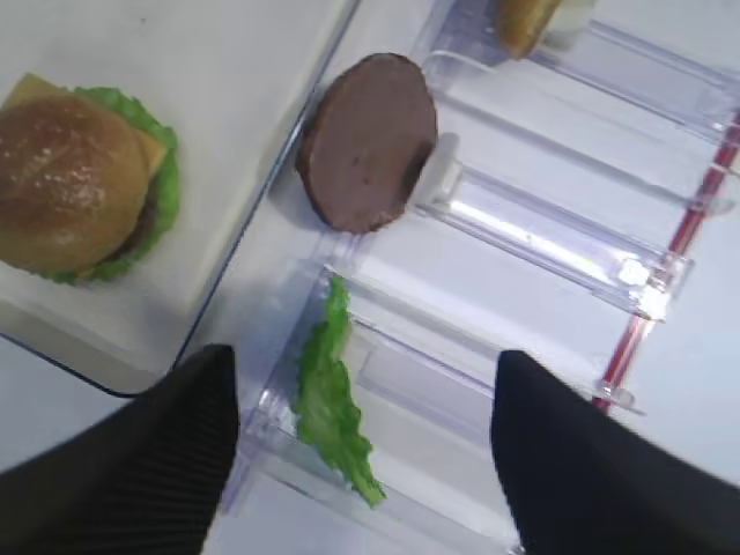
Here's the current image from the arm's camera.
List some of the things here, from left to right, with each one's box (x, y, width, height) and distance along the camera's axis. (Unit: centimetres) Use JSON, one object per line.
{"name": "white tray", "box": [0, 0, 355, 394], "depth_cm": 34.4}
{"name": "yellow cheese slice", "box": [1, 74, 167, 105], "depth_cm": 30.8}
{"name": "green lettuce leaf", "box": [43, 88, 137, 196], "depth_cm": 32.7}
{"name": "brown burger patty", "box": [105, 178, 53, 83], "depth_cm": 31.2}
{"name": "green lettuce leaf", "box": [295, 278, 91, 230], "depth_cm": 26.1}
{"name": "brown burger patty", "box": [296, 54, 141, 180], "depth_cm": 27.2}
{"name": "red stick", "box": [592, 114, 148, 298], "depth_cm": 31.8}

